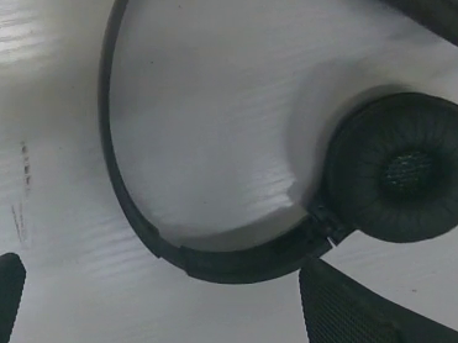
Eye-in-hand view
**Question:** how much distance between gripper fingers and the headphones located at (409, 158)
**Answer:** roughly 5.1 in

